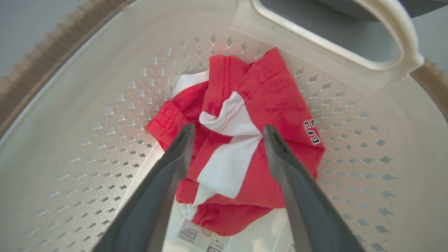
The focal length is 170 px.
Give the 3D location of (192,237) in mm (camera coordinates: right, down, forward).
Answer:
(-37, 137, 197)

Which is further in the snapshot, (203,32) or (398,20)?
(203,32)

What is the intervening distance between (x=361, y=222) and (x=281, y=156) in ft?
0.428

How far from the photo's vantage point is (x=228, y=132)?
14.9 cm

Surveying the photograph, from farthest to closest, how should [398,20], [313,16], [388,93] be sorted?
[313,16] > [388,93] > [398,20]

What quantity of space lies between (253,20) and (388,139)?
0.455 feet

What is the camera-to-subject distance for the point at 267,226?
206mm

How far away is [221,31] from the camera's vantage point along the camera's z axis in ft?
0.423

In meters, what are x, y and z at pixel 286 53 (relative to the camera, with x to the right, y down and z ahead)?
(0.048, -0.052, 0.133)

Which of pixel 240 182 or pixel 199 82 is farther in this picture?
pixel 199 82

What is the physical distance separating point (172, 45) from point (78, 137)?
8.6 cm

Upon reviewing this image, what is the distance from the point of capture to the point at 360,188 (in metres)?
0.152

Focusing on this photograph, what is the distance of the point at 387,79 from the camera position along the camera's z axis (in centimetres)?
11.0

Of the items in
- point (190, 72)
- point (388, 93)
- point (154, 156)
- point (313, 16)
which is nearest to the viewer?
point (388, 93)

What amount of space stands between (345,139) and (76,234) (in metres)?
0.240

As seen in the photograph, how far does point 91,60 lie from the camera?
0.281ft

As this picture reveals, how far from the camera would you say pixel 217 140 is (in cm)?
15.2

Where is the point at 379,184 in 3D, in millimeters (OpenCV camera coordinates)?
(129, 54, 137)

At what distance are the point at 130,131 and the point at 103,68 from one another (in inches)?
2.46

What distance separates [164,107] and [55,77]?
92 millimetres

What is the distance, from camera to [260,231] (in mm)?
204

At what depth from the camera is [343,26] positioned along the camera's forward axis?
29.8 cm

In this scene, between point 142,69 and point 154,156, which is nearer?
point 142,69
